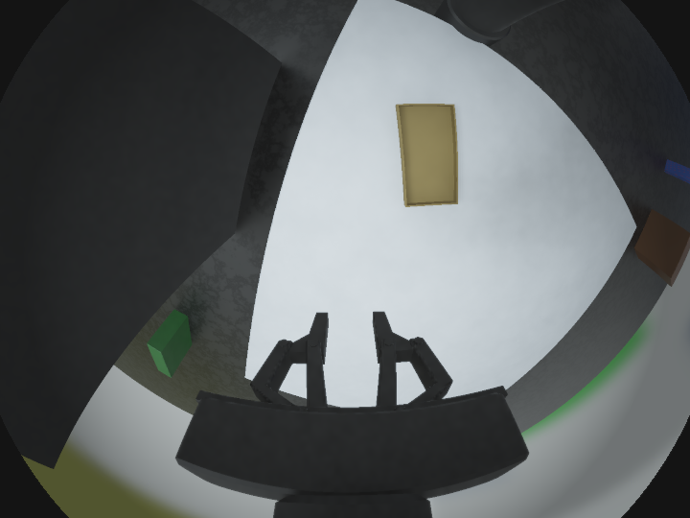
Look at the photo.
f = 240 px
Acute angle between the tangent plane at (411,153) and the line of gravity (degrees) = 90°
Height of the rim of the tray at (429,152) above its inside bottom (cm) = 1.0 cm
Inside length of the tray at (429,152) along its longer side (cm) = 12.2 cm
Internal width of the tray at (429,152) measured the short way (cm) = 6.6 cm
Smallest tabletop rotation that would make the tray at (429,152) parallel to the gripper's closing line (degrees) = 84°
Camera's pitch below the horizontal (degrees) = 61°
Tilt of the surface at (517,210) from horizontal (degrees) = 0°
